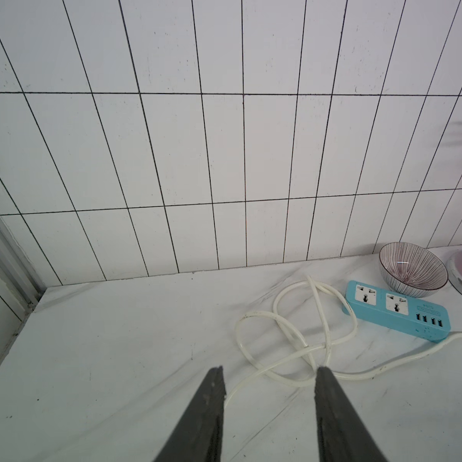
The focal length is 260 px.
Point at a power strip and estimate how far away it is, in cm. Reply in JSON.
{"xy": [383, 307], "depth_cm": 41.3}
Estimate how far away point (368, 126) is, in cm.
40.4
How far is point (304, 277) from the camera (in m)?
0.49
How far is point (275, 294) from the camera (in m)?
0.46
